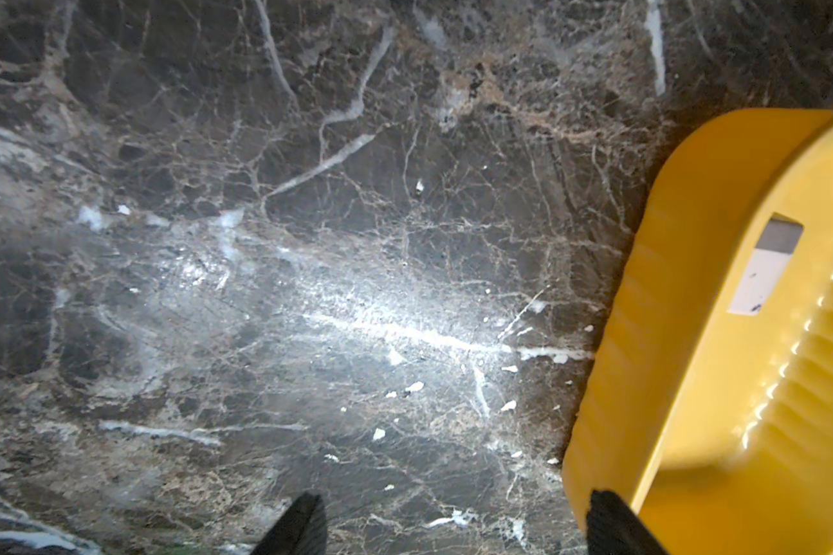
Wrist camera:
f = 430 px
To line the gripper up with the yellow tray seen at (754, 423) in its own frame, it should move 19 centimeters to the right and 12 centimeters down.
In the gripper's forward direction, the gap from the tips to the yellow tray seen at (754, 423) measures 14 centimeters.
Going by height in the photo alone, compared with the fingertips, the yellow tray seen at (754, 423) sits higher.
